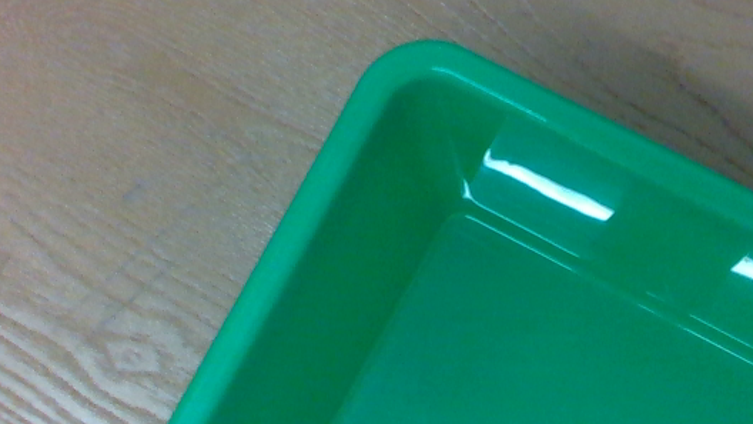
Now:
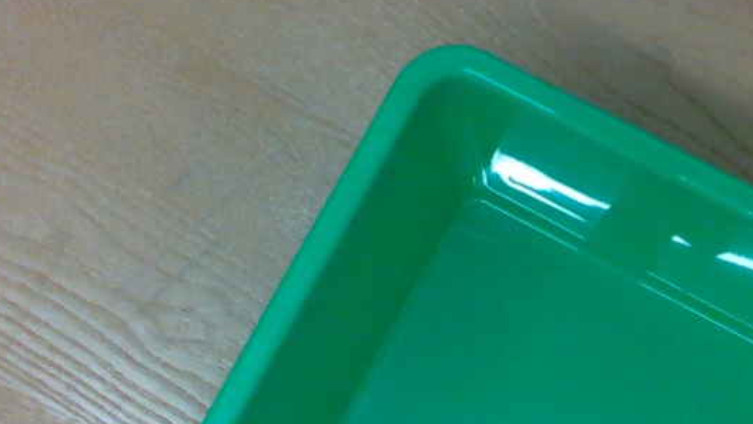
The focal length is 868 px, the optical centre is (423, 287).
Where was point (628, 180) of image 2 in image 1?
[632, 196]
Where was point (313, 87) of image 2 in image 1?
[278, 90]
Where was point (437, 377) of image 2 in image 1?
[418, 414]
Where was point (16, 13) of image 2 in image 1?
out of view
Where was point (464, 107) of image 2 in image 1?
[441, 113]
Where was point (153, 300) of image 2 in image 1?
[101, 328]
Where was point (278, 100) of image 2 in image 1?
[240, 104]
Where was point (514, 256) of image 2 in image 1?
[503, 277]
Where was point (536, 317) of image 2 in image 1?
[529, 346]
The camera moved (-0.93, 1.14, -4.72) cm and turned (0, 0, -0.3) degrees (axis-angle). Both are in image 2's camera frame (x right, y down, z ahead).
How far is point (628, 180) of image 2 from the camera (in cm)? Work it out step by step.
Same point in image 1: (632, 196)
Lens distortion: small
With the camera's turn undone = (632, 196) rotated by (0, 0, 0.3) degrees = (632, 197)
Disparity in y = 197 - 180 = 17 px
Pixels from centre = 197 - 287 = -90 px
Depth = (focal length * move down - pixels from centre * move ahead) / disparity = (868 * 1.14 - (-90) * (-4.72)) / 17 = (989.52 - 424.8) / 17 = 564.72 / 17 = 33.2 cm
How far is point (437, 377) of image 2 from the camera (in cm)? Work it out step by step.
Same point in image 1: (418, 414)
Lens distortion: small
With the camera's turn undone = (418, 414) rotated by (0, 0, 0.3) degrees = (417, 414)
Disparity in y = 414 - 377 = 37 px
Pixels from centre = 414 - 287 = 127 px
Depth = (focal length * move down - pixels from centre * move ahead) / disparity = (868 * 1.14 - 127 * (-4.72)) / 37 = (989.52 - (-599.44)) / 37 = 1588.96 / 37 = 42.9 cm
